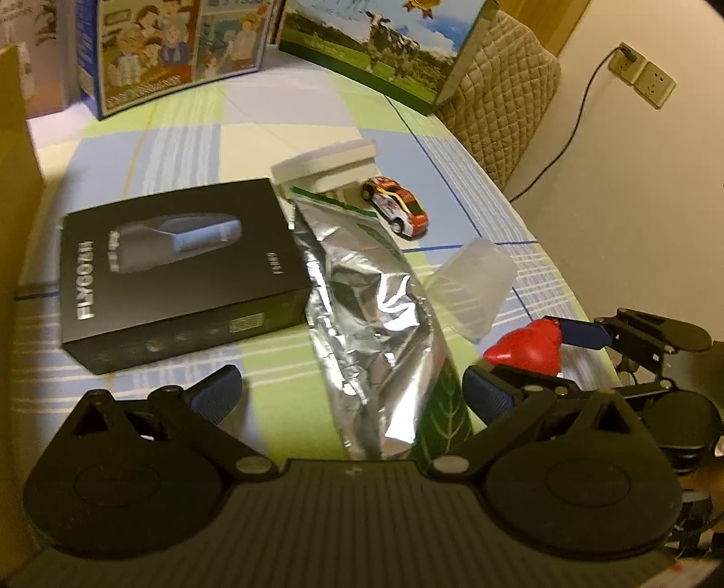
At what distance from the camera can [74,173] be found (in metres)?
0.198

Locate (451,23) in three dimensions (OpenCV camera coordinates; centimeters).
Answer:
(12.2, -32.6, 31.2)

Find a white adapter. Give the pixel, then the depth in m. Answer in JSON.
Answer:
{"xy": [330, 165], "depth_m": 0.203}

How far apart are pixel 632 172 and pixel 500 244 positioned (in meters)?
0.571

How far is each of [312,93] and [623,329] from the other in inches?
15.86

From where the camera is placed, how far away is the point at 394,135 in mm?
359

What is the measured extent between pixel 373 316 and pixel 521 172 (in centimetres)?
85.7

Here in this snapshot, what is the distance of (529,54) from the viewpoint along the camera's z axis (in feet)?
1.768

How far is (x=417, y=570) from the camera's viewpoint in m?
0.035

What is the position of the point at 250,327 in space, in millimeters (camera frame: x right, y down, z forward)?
(-53, 21, 166)

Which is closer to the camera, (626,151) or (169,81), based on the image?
(169,81)

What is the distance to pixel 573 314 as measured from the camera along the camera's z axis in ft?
0.913

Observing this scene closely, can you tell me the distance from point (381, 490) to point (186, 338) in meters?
0.126

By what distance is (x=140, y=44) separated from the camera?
213mm

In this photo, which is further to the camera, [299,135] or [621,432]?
[299,135]

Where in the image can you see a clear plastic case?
(470, 285)

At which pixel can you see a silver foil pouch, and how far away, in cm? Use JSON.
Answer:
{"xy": [371, 324], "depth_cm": 16.5}

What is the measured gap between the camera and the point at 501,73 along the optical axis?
1.861 feet

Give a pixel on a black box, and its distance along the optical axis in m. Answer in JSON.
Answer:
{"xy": [180, 267], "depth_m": 0.141}

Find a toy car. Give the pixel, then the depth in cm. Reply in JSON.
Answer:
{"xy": [395, 205], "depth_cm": 25.5}

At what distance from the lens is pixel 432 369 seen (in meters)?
0.152
